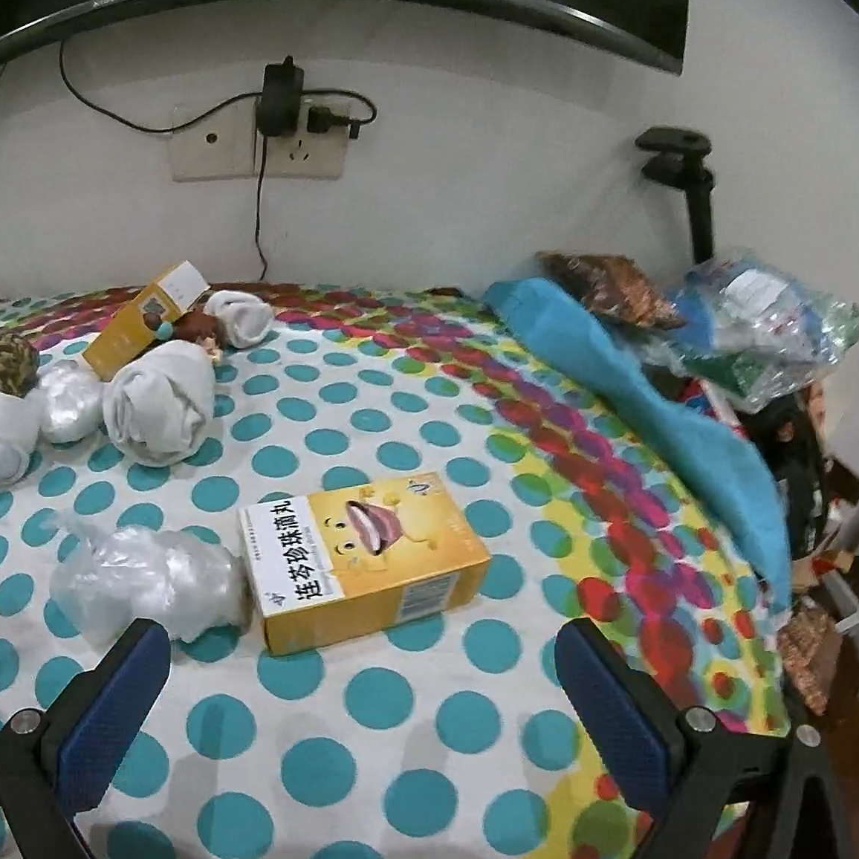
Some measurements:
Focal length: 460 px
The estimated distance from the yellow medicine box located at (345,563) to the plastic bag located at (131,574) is 75 mm.
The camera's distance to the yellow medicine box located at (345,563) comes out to 155 mm.
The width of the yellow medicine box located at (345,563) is 56 mm.
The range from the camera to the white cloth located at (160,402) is 195 mm.
